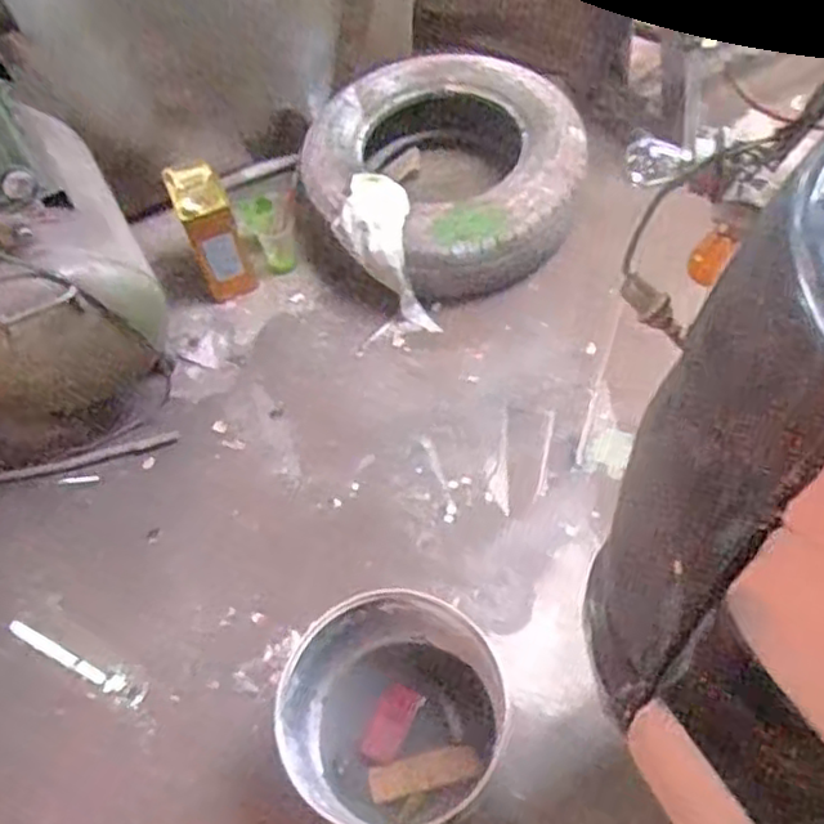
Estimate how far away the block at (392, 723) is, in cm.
118.5
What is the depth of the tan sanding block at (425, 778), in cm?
117.8
